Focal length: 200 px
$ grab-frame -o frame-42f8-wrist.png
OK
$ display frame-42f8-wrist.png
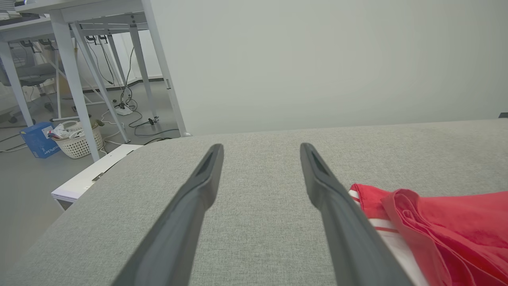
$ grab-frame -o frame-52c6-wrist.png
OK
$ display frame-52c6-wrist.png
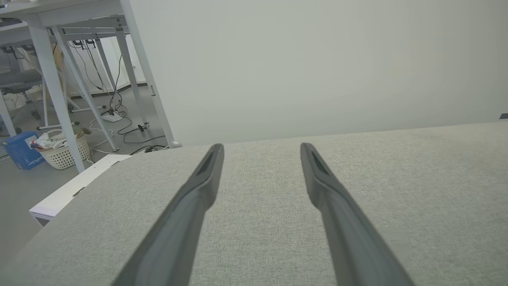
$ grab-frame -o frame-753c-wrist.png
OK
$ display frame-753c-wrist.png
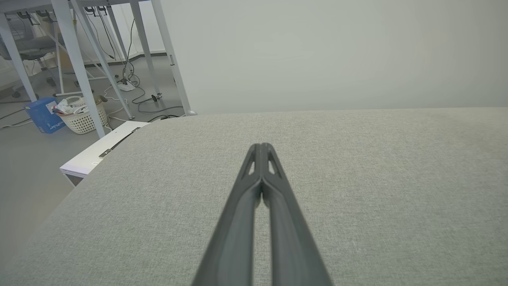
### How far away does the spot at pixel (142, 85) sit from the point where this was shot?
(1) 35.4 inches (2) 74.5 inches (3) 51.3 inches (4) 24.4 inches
(2) 74.5 inches

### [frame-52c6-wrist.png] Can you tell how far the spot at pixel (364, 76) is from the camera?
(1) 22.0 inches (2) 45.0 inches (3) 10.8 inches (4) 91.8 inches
(1) 22.0 inches

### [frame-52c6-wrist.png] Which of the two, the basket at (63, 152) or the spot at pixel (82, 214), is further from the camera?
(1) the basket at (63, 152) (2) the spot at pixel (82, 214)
(1) the basket at (63, 152)

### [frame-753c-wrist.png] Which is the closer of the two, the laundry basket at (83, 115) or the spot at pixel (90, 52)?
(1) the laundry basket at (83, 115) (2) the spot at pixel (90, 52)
(1) the laundry basket at (83, 115)

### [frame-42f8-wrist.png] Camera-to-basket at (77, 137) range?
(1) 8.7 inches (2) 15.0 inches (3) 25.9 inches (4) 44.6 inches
(4) 44.6 inches

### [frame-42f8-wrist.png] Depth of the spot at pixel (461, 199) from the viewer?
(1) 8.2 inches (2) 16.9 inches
(1) 8.2 inches

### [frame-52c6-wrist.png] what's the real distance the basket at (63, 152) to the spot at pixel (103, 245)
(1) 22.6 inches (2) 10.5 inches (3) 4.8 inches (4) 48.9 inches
(4) 48.9 inches

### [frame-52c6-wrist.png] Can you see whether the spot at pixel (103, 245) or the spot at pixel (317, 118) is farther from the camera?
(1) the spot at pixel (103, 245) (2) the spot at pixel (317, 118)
(2) the spot at pixel (317, 118)

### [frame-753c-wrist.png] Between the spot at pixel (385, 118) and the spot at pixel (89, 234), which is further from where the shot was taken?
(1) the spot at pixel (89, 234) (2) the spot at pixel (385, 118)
(2) the spot at pixel (385, 118)

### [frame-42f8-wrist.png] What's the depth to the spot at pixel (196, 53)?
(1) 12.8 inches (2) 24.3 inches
(2) 24.3 inches

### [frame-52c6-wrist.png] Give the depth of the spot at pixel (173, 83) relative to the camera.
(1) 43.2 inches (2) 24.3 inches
(2) 24.3 inches

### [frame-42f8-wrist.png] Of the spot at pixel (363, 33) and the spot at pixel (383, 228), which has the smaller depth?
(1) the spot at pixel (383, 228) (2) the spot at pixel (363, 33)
(1) the spot at pixel (383, 228)

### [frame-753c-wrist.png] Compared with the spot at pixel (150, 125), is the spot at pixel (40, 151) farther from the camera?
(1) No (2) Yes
(2) Yes

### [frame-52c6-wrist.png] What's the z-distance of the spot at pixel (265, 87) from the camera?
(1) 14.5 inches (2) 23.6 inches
(2) 23.6 inches

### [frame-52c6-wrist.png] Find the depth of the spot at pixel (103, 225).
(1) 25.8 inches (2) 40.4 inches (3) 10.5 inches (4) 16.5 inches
(3) 10.5 inches

